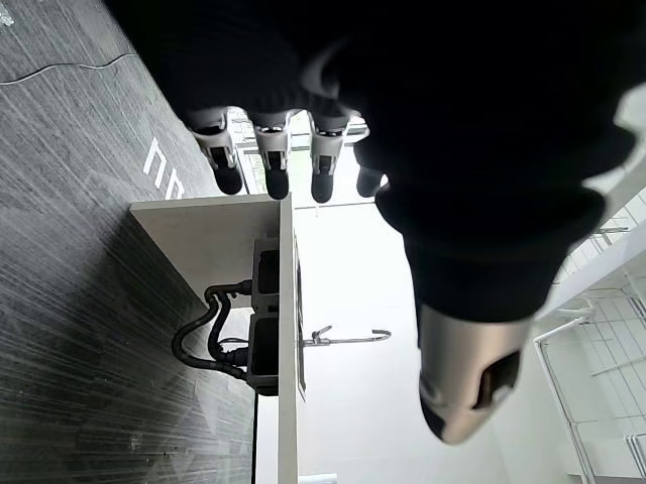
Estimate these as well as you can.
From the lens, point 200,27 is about 6 centimetres away.
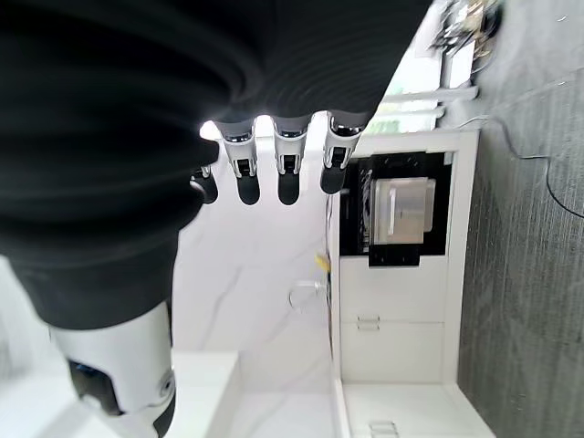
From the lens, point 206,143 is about 7 centimetres away.
